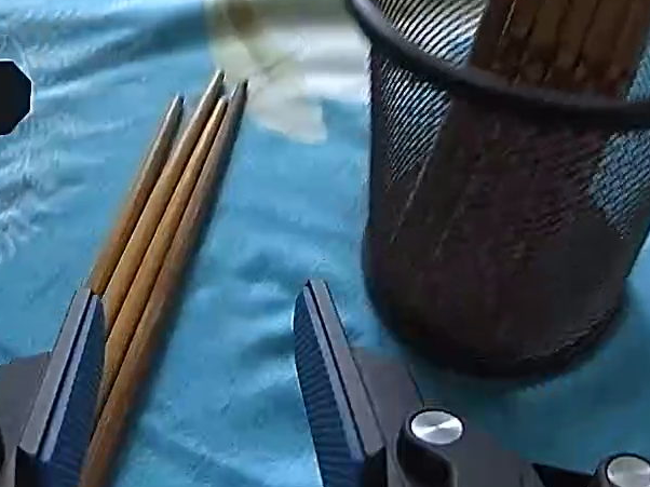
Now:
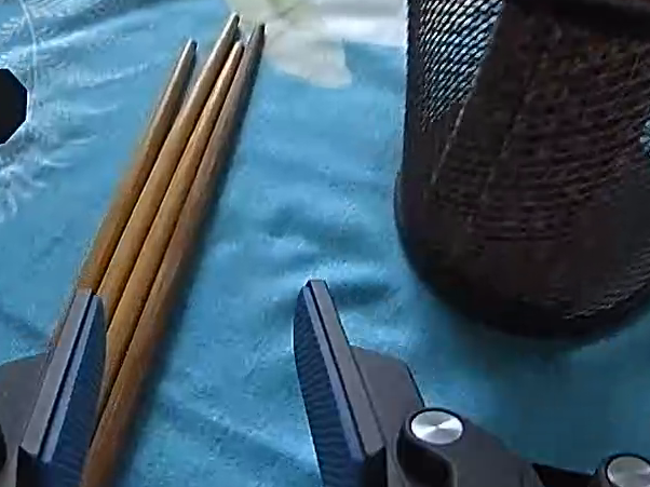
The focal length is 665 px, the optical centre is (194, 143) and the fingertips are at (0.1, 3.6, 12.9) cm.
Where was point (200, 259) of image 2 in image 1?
[181, 304]
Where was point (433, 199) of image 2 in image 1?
[393, 254]
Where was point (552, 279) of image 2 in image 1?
[500, 331]
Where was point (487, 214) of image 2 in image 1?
[442, 269]
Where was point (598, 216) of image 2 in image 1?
[544, 272]
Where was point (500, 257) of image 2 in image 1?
[455, 309]
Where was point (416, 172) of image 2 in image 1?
[379, 229]
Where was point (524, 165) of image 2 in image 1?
[476, 225]
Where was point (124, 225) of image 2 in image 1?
[114, 268]
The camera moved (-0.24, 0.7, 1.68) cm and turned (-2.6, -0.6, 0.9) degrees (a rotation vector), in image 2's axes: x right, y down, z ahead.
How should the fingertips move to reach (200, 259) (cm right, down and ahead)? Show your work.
Match in image 1: (181, 304)
Lens distortion: too large to triangulate
Depth ≈ 18.0 cm
Right of the camera = (x - centre x) · depth / focal length = (200 - 194) · 18.0 / 665 = 0.2 cm
Down from the camera = (y - centre y) · depth / focal length = (259 - 143) · 18.0 / 665 = 3.1 cm
Offset = (right, down, depth) - fingertips = (0.2, 3.1, 18.0) - (0.1, 3.6, 12.9) = (0.1, -0.5, 5.1) cm
Between the fingers? no
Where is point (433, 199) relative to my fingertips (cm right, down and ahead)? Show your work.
Match in image 1: (393, 254)
Lens distortion: too large to triangulate
Depth ≈ 14.5 cm
Right of the camera ≈ 5.5 cm
Down from the camera ≈ 1.3 cm
Offset = (right, down, depth) - fingertips = (5.5, 1.3, 14.5) - (0.1, 3.6, 12.9) = (5.4, -2.3, 1.6) cm
Between the fingers? no
